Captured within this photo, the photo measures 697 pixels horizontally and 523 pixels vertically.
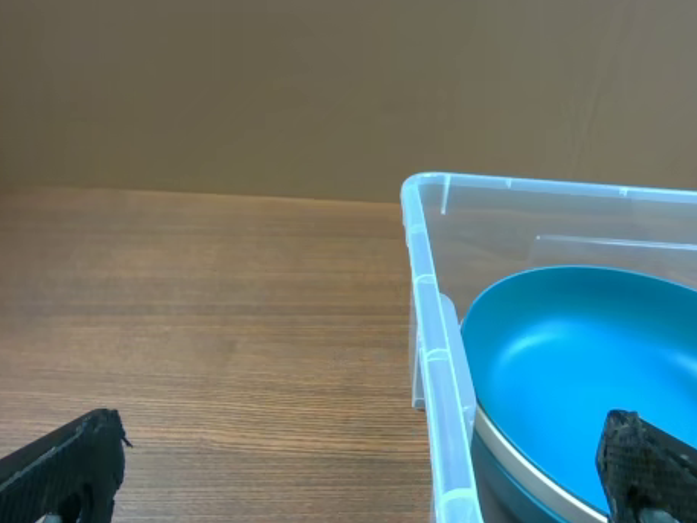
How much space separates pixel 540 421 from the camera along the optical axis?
0.286 meters

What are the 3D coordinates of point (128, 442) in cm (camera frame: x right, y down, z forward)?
(-12.8, 10.6, 29.3)

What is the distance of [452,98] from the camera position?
0.554m

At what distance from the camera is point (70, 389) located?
329 mm

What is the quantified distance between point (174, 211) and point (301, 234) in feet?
0.509

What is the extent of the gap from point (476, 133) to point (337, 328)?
316 mm

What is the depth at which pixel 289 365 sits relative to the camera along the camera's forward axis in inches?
14.04

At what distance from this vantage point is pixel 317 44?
52.5 cm

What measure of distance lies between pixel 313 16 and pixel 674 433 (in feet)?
1.570

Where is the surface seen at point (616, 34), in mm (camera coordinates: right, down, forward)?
(288, -244, 516)

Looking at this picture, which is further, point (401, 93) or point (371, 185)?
point (371, 185)

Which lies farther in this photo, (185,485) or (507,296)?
(507,296)

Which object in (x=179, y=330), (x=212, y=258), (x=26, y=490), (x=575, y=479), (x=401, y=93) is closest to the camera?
(x=26, y=490)

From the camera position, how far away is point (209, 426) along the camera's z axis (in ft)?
1.008

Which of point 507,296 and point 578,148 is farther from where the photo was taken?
point 578,148

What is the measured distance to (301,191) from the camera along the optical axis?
0.616 m

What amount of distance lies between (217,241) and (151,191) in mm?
166

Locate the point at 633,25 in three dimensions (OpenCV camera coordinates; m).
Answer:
(0.304, -0.252, 0.511)

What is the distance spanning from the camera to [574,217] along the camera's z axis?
1.126 feet

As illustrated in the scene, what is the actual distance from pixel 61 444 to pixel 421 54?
53.1 cm

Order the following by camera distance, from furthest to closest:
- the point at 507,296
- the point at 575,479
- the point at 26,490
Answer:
1. the point at 507,296
2. the point at 575,479
3. the point at 26,490

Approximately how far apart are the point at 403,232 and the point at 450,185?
220 mm

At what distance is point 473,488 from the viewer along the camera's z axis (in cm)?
12.8
